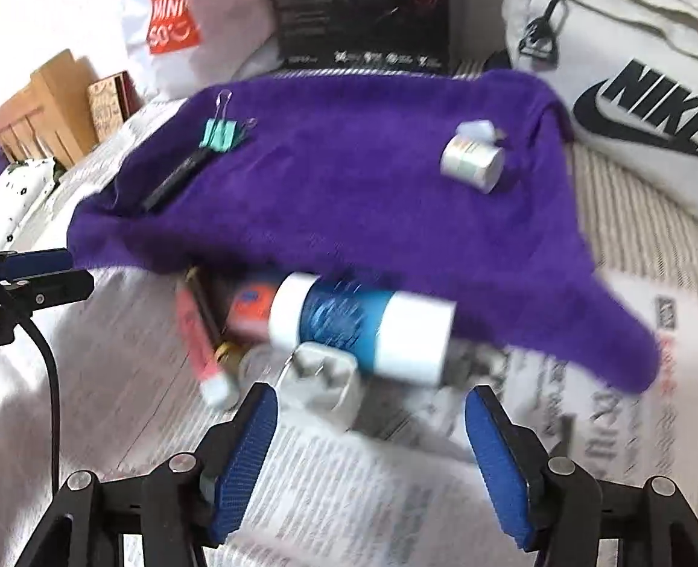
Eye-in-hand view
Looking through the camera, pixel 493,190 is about 22.0 centimetres away.
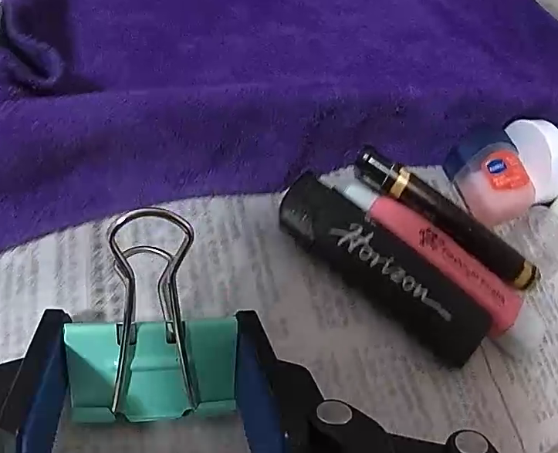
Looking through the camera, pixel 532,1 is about 27.7 centimetres away.
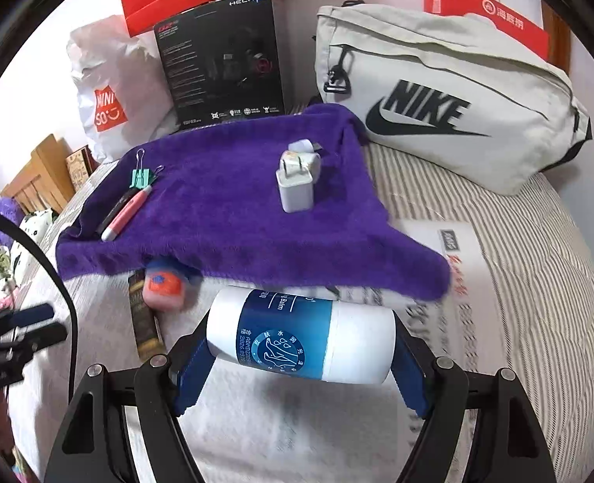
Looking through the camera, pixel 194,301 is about 16.2 centimetres away.
